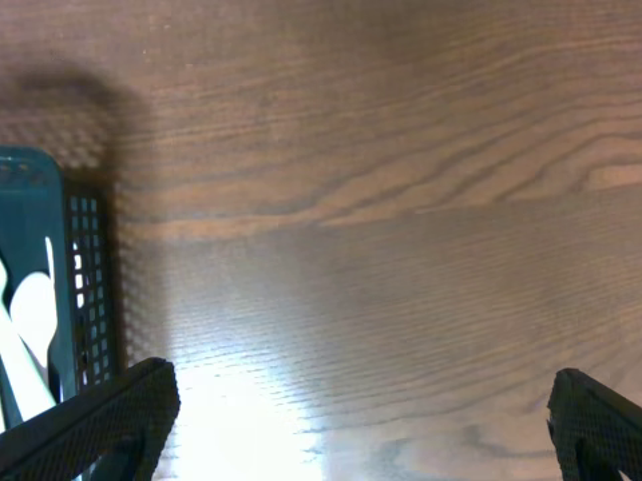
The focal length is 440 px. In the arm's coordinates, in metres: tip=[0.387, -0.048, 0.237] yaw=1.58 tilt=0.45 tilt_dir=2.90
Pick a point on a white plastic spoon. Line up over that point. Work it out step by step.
White plastic spoon: pixel (32, 305)
Where the gripper would land: (323, 284)
Offset right in the picture ≈ -0.209 m
Offset up in the picture ≈ -0.013 m
Picture right, in the arm's axes = (cos(yaw), sin(yaw)) = (cos(1.58), sin(1.58)) = (-0.009, 1.000)
Picture up, in the arm's axes = (-sin(yaw), cos(yaw)) = (-1.000, -0.009)
Move = offset right * picture right + offset up * picture up = -0.209 * (-0.009, 1.000) + (-0.013) * (-1.000, -0.009) = (0.015, -0.209) m
New position = tip + move = (0.387, -0.048) + (0.015, -0.209) = (0.402, -0.257) m
Length of the move = sqrt(0.015^2 + (-0.209)^2) = 0.210 m
Lined up before the move (within 0.02 m)? 0.210 >= 0.02, so no
